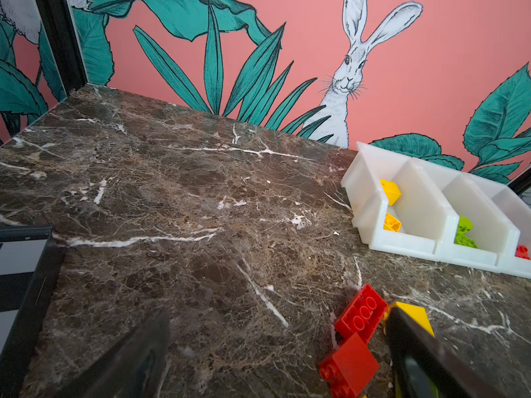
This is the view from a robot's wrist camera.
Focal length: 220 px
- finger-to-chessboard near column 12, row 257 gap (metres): 0.223
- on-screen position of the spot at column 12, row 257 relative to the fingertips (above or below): above
